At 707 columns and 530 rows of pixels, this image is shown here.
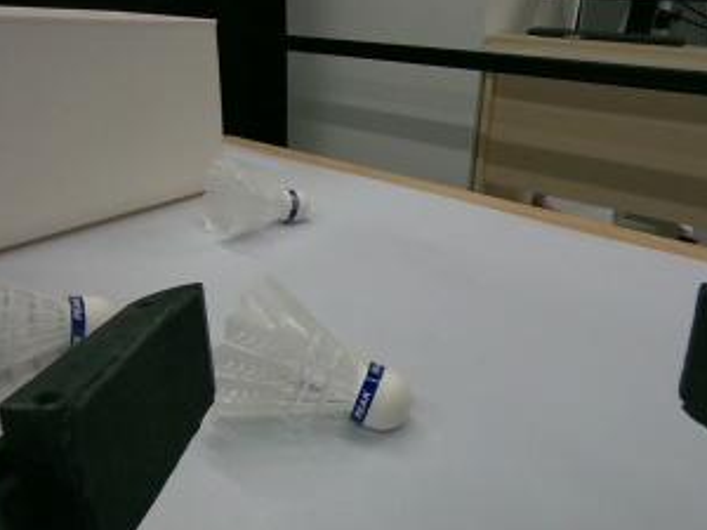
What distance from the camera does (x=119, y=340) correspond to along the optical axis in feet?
0.252

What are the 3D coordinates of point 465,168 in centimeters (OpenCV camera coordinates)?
(34.8, -29.8, 156.3)

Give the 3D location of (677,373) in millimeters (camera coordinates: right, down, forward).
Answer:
(167, 56, 248)

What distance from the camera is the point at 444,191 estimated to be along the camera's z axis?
0.571 metres

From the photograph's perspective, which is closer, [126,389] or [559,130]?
[126,389]

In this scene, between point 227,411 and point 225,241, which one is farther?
point 225,241

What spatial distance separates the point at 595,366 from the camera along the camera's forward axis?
0.254m

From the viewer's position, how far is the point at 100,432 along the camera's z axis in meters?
0.067

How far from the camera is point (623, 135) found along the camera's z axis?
4.189ft

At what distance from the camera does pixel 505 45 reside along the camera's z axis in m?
1.367

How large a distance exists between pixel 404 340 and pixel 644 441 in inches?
4.87

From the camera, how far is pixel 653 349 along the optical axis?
0.875 feet

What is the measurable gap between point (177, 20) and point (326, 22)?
132.6 cm

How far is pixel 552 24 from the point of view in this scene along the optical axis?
70.60 inches

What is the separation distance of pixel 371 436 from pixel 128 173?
0.311 m

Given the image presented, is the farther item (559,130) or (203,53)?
(559,130)

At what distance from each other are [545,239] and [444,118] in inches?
47.93
